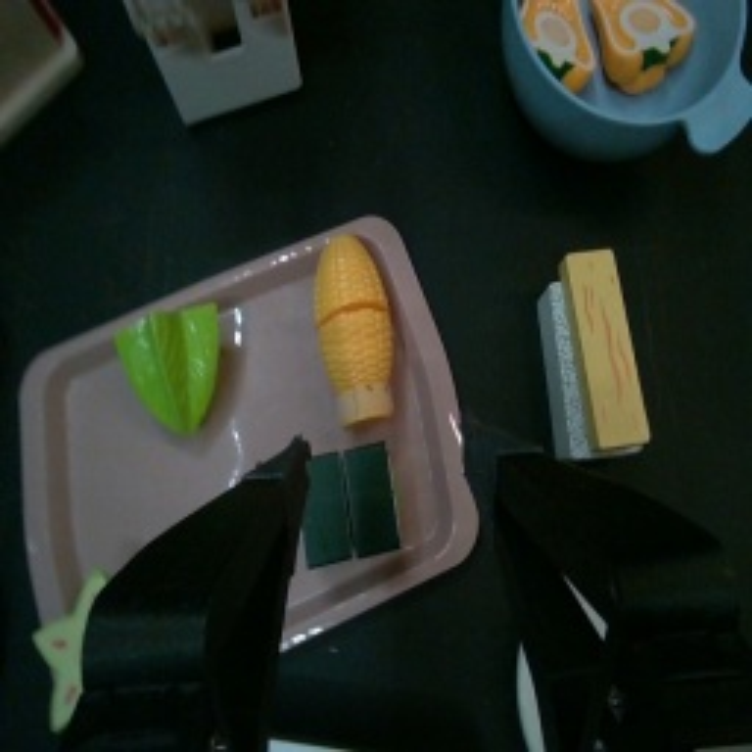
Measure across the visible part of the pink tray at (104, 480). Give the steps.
Actual span ≈ 22.8 cm
Edge pixels: (27, 551), (450, 382)
Apparent span = sqrt((450 - 27)^2 + (551 - 382)^2) = 456 px
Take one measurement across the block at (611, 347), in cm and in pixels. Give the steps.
Actual span ≈ 2.8 cm
Edge pixels: (578, 353), (630, 344)
Apparent span = sqrt((630 - 578)^2 + (353 - 344)^2) = 53 px
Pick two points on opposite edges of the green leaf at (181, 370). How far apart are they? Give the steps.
Actual span ≈ 4.1 cm
Edge pixels: (130, 379), (214, 365)
Apparent span = sqrt((214 - 130)^2 + (379 - 365)^2) = 85 px
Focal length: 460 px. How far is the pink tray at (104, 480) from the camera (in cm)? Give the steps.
Distance = focal length * actual span / apparent span = 460 * 22.8 / 456 = 23.0 cm
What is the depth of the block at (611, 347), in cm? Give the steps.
Distance = focal length * actual span / apparent span = 460 * 2.8 / 53 = 24.3 cm
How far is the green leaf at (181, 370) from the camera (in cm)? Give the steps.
Distance = focal length * actual span / apparent span = 460 * 4.1 / 85 = 22.2 cm
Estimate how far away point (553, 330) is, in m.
0.247
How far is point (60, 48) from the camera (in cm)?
27.2
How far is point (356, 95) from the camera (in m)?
0.295
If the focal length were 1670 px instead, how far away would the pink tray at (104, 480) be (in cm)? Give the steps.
Distance = focal length * actual span / apparent span = 1670 * 22.8 / 456 = 83.5 cm
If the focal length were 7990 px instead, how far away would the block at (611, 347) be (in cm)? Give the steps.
Distance = focal length * actual span / apparent span = 7990 * 2.8 / 53 = 422.1 cm
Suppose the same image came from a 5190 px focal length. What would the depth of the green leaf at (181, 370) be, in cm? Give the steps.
Distance = focal length * actual span / apparent span = 5190 * 4.1 / 85 = 250.3 cm
